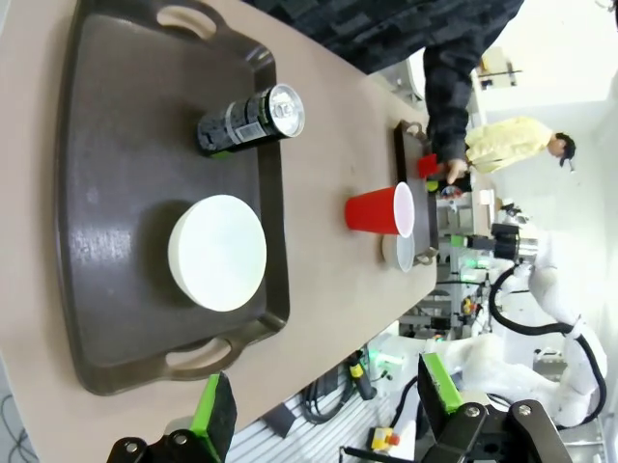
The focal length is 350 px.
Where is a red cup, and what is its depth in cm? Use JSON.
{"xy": [382, 211], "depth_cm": 59.8}
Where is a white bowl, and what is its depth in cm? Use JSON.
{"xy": [217, 241], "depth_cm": 34.0}
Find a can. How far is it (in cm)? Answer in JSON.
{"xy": [271, 116], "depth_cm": 30.3}
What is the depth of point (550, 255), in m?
0.642
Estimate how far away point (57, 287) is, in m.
0.252
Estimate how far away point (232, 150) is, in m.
0.369
